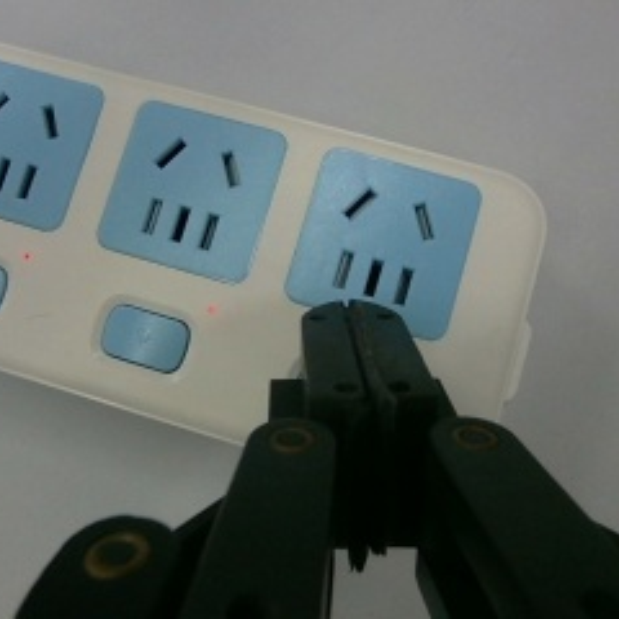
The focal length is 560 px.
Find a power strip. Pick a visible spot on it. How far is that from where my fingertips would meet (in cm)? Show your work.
Where the fingertips would meet: at (349, 347), depth: about 11.4 cm
Power strip: at (91, 225), depth: about 12.1 cm
Forward = object depth - fingertip depth = 12.1 - 11.4 = 0.7 cm
Right of the fingertips: about -5.5 cm
Down from the fingertips: about -2.6 cm
Straight-line distance = sqrt(forward^2 + right^2 + down^2) = sqrt(0.7^2 + (-5.5)^2 + (-2.6)^2) = 6.1 cm
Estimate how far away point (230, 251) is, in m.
0.118
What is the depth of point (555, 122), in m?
0.152
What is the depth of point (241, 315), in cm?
11.7
